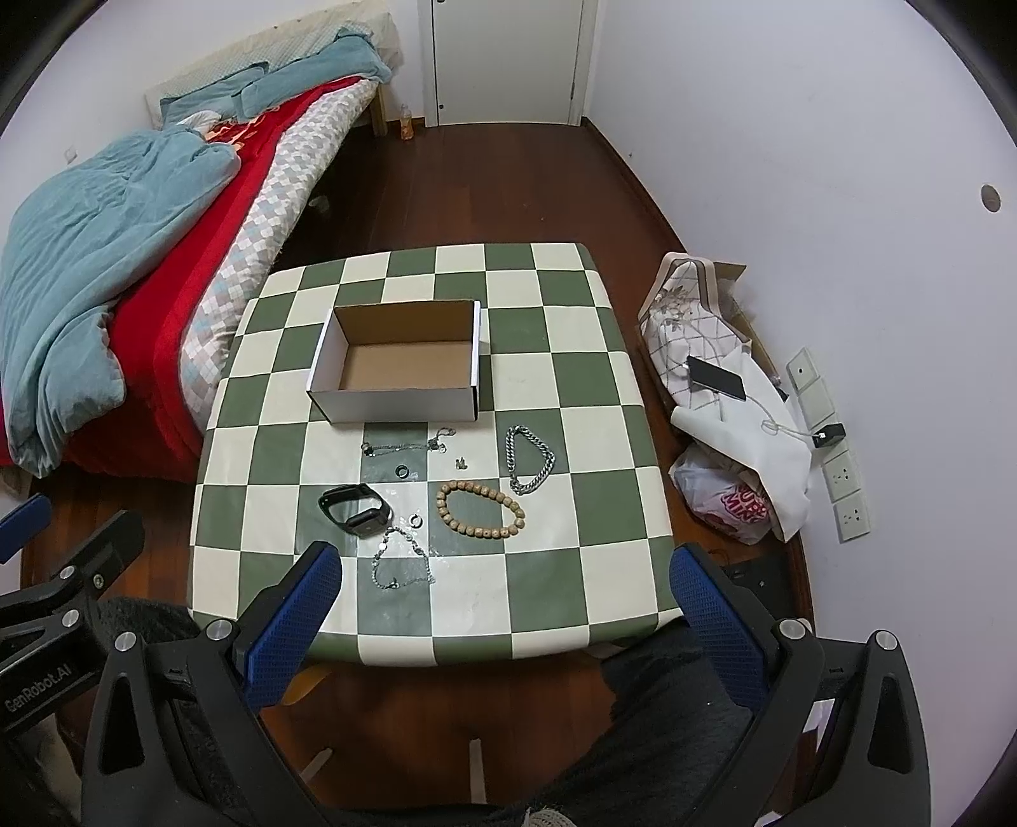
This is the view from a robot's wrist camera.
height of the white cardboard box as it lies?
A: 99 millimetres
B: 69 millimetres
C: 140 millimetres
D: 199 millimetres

B

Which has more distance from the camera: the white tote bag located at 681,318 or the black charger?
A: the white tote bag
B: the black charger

A

